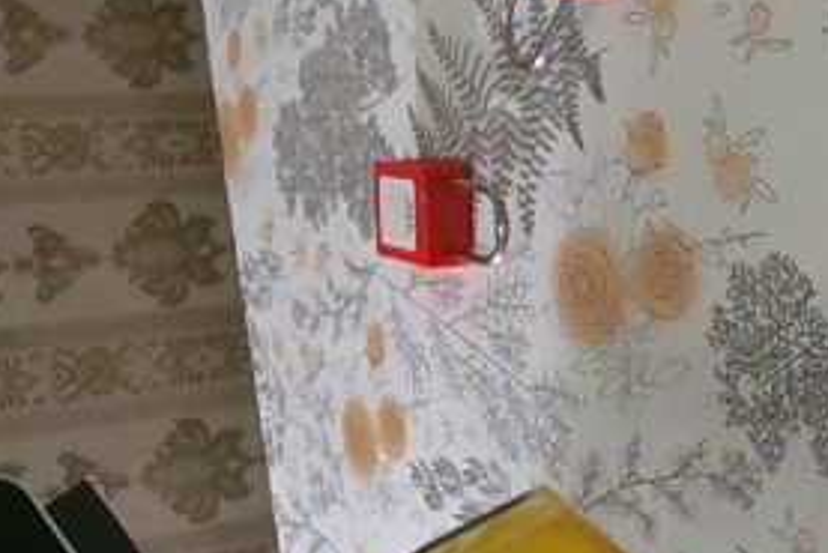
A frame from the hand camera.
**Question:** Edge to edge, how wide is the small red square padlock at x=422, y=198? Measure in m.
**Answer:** approx. 0.040m

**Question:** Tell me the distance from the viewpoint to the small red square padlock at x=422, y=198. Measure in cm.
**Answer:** approx. 43.8cm

